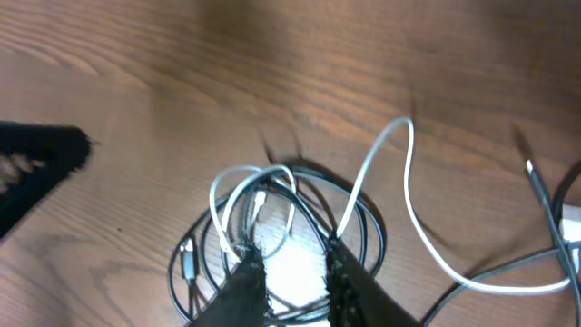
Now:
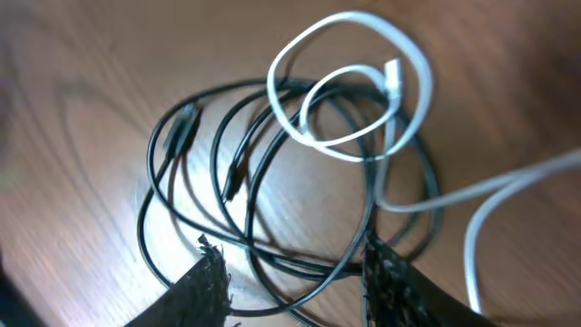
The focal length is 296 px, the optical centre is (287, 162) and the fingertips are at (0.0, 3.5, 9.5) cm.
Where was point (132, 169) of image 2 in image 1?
[168, 306]
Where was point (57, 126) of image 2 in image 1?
[106, 305]
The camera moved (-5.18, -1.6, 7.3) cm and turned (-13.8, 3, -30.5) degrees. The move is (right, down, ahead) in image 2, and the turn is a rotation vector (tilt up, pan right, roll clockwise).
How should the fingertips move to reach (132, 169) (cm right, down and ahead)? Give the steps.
Match in image 1: (168, 306)
Lens distortion: small
Corrected for the turn = (168, 306) rotated by (13.8, -3, 30.5) degrees = (120, 152)
Disparity in y = 152 - 169 = -17 px
Pixels from centre = 152 - 162 = -10 px
Depth = (focal length * move down - pixels from centre * move ahead) / disparity = (296 * (-1.6) - (-10) * 7.3) / (-17) = (-473.6 - (-73)) / (-17) = -400.6 / (-17) = 23.6 cm
Right of the camera = (x - centre x) * depth / focal length = (132 - 287) * 23.6 / 296 = -12.4 cm
Down from the camera = (y - centre y) * depth / focal length = (169 - 162) * 23.6 / 296 = 0.6 cm
Offset = (right, down, depth) - fingertips = (-12.4, 0.6, 23.6) - (0.0, 3.5, 9.5) = (-12.4, -2.9, 14.1) cm
Between the fingers? no
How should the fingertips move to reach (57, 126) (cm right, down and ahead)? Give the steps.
Match in image 1: (106, 305)
Lens distortion: small
Corrected for the turn = (106, 305) rotated by (13.8, -3, 30.5) degrees = (63, 120)
Disparity in x = 63 - 57 = 6 px, too small to triangulate
Depth by eye ~ 25.0 cm
Right of the camera ~ -19.7 cm
Down from the camera ~ -3.0 cm
Offset = (right, down, depth) - fingertips = (-19.7, -3.0, 25.0) - (0.0, 3.5, 9.5) = (-19.7, -6.5, 15.5) cm
Between the fingers? no
